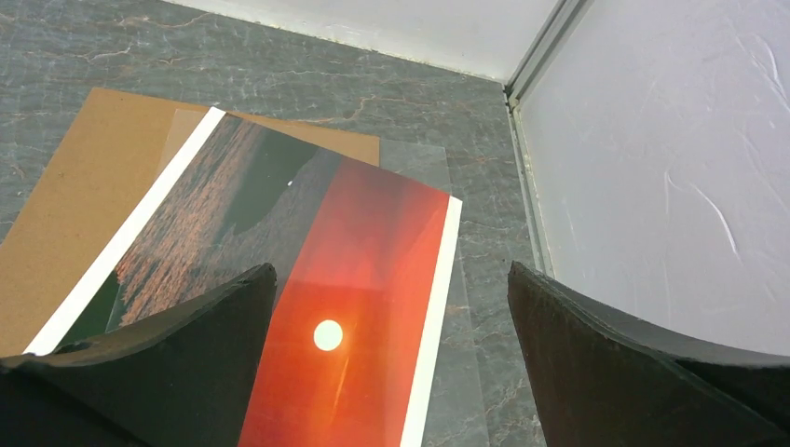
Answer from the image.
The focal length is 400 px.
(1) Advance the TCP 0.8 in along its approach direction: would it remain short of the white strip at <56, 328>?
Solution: yes
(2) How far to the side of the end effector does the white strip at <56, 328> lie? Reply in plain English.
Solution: The TCP must translate sideways to align with the white strip at <56, 328>, by 9.8 in left.
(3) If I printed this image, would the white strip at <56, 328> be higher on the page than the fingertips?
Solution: No.
